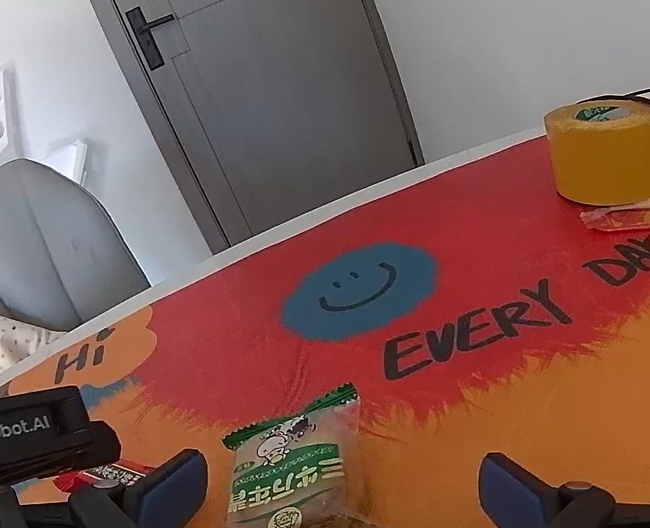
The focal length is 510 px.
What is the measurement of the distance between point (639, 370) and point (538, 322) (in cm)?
5.4

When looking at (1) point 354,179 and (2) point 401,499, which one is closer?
(2) point 401,499

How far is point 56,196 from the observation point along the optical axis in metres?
0.736

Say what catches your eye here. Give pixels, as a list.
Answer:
- green-and-clear snack packet (299, 489)

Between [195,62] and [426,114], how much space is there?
77.3cm

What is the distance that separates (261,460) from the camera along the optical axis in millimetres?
175

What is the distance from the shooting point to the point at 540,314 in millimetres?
218

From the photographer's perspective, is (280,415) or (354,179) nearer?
(280,415)

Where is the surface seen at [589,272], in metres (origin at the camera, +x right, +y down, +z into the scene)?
(0.131, 0.001, 0.229)

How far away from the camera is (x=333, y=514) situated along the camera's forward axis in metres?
0.142

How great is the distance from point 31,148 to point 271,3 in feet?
3.041

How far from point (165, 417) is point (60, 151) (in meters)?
1.575

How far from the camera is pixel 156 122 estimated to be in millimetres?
1584

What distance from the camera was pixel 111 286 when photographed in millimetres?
774

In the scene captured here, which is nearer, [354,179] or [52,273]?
[52,273]

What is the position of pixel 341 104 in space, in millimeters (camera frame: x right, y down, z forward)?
(54, -559, 1716)

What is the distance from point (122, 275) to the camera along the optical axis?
0.774 m

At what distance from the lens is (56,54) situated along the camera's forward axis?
1.403 metres
